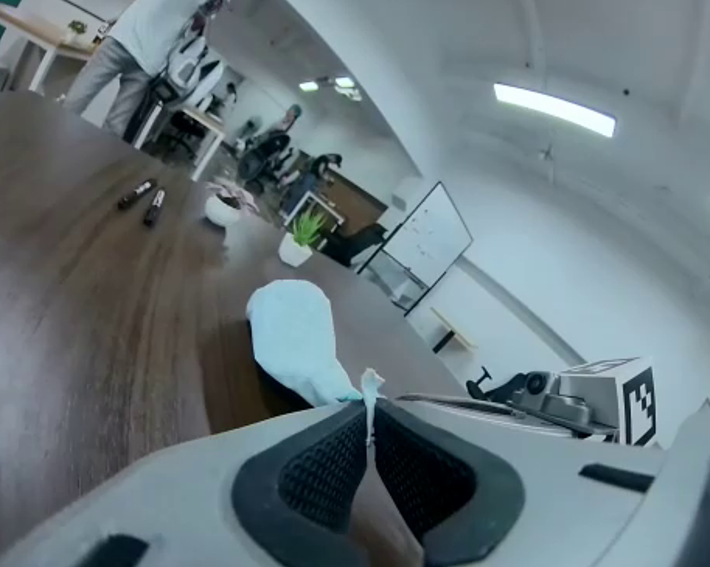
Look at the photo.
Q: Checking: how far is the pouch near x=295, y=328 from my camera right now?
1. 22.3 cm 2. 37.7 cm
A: 1
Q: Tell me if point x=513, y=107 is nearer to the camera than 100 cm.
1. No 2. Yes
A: 1
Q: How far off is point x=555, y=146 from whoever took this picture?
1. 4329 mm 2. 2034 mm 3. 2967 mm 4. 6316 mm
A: 2
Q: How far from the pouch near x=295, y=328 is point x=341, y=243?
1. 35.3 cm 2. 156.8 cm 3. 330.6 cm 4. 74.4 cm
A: 3
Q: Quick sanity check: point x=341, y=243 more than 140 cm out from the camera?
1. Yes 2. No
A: 1
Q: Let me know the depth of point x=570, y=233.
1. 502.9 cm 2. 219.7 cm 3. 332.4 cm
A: 2
